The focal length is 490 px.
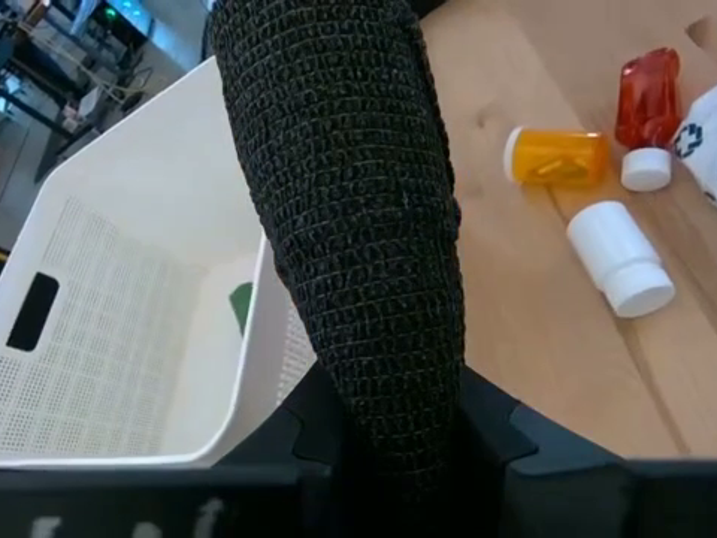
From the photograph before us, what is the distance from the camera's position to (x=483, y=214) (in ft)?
1.435

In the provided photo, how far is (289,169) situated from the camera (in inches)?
2.93

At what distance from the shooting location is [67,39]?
3.775 meters

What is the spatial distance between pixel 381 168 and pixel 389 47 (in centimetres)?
2.0

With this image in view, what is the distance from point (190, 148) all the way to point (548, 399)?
36.9 cm

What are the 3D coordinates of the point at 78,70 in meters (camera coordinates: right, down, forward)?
(-2.332, -1.646, 3.888)

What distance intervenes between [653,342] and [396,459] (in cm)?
30.5

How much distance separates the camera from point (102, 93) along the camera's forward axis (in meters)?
3.908

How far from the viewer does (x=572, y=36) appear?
47.5 centimetres

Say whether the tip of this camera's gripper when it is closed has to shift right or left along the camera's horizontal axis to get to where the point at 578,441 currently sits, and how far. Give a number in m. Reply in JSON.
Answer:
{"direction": "right", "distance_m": 0.024}

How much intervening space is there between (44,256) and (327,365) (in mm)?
545

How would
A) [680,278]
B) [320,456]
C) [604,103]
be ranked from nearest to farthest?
[320,456] < [680,278] < [604,103]

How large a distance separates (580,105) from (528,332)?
21.4 cm

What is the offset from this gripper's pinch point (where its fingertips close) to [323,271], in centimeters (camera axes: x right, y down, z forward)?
(-1.0, -2.0, -3.5)

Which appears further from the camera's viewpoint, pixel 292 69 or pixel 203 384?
pixel 203 384

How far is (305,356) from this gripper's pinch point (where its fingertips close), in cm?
17.3

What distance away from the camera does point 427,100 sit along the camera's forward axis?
83mm

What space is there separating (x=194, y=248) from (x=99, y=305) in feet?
0.414

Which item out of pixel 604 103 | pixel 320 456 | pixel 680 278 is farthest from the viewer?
pixel 604 103

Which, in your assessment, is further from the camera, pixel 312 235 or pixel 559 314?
pixel 559 314

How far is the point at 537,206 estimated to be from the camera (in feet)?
1.342

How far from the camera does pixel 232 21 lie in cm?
7.7

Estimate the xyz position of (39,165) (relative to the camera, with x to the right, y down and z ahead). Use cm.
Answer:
(-288.7, -93.9, 420.4)

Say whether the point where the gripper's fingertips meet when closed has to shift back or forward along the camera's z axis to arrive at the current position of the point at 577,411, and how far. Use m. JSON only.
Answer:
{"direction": "forward", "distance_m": 0.212}

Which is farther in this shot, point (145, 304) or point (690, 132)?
point (145, 304)

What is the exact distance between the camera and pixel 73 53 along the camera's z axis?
3820mm

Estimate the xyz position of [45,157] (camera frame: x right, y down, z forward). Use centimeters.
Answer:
(-283.0, -100.5, 420.3)
